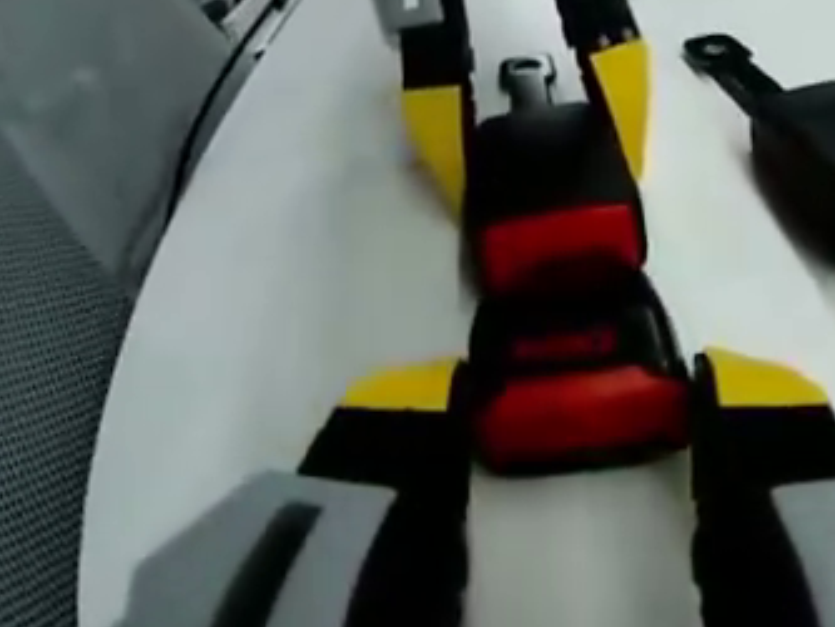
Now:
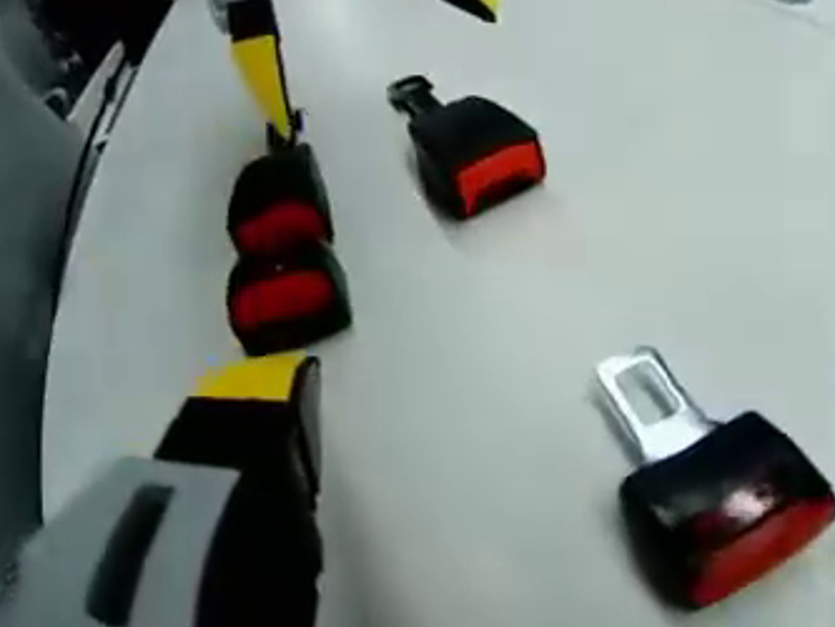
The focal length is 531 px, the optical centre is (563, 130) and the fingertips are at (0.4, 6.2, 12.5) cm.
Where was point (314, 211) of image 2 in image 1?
[625, 221]
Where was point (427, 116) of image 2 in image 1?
[764, 98]
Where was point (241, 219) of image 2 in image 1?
[506, 210]
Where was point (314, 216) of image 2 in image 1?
[626, 230]
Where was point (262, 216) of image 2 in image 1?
[544, 216]
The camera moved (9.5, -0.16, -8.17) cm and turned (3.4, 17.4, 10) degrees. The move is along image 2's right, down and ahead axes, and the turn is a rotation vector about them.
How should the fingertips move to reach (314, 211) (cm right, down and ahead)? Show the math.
Match in image 1: (625, 221)
Lens distortion: too large to triangulate
Depth ~ 22.5 cm
Right of the camera ~ -11.5 cm
Down from the camera ~ 3.8 cm
From the fingertips = (right, down, depth) - fingertips = (-11.5, 3.8, 22.5) - (0.4, 6.2, 12.5) = (-11.9, -2.4, 10.0) cm
Between the fingers? no
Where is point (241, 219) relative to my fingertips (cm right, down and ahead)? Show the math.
Match in image 1: (506, 210)
Lens distortion: too large to triangulate
Depth ~ 21.0 cm
Right of the camera ~ -14.8 cm
Down from the camera ~ 4.1 cm
From the fingertips = (right, down, depth) - fingertips = (-14.8, 4.1, 21.0) - (0.4, 6.2, 12.5) = (-15.2, -2.1, 8.5) cm
Between the fingers? no
